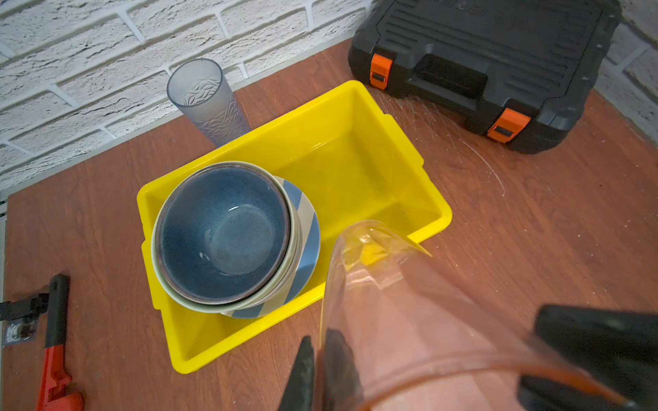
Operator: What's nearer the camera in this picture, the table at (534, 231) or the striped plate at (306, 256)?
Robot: striped plate
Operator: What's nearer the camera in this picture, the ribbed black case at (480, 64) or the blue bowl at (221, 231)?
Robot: blue bowl
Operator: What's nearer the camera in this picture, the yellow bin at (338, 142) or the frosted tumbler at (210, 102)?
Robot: frosted tumbler
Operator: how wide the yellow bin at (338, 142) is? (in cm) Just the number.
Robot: 25.1
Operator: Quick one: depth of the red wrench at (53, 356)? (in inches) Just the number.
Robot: 13.9
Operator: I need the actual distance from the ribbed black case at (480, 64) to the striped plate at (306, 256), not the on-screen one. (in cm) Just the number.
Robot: 39.2
